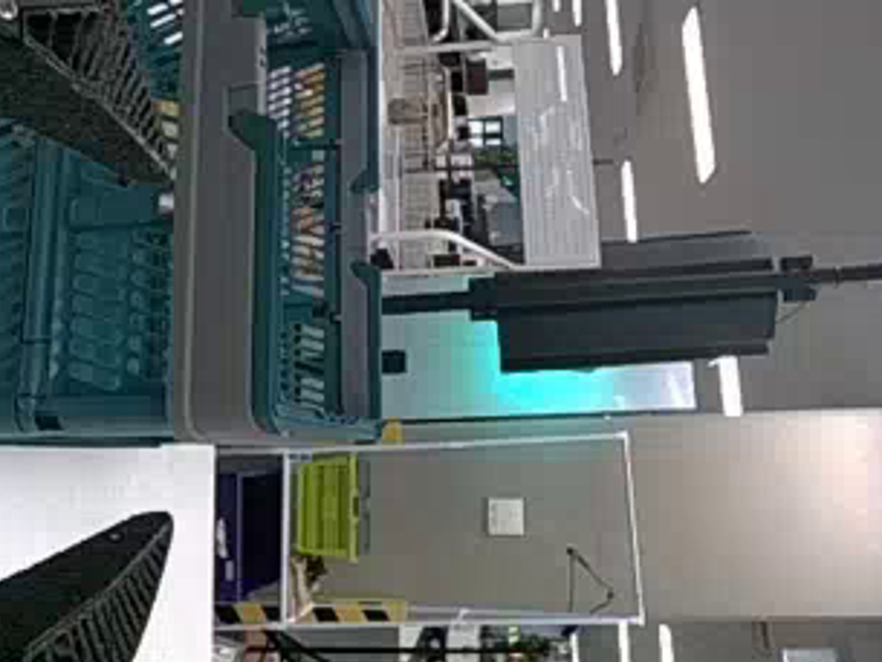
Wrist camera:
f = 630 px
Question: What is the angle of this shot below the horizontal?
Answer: 5°

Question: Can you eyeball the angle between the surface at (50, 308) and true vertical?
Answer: 32°

